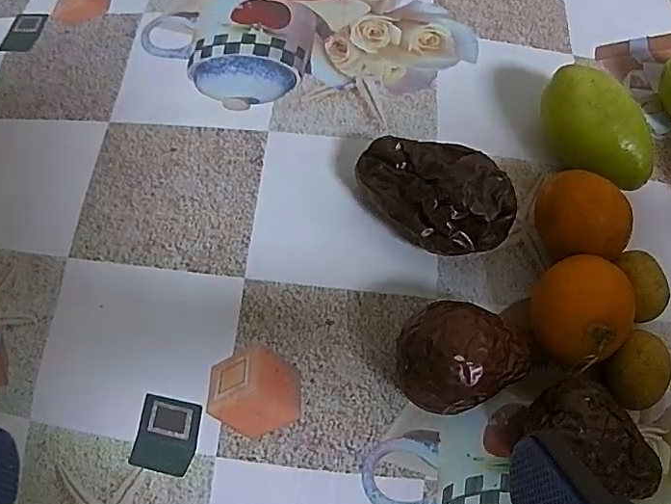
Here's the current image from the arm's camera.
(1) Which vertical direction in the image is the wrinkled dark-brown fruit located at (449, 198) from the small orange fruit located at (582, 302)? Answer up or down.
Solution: up
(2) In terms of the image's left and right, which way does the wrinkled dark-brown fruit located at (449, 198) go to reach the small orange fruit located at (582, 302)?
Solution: right
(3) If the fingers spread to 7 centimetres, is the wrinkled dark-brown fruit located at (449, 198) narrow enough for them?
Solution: yes
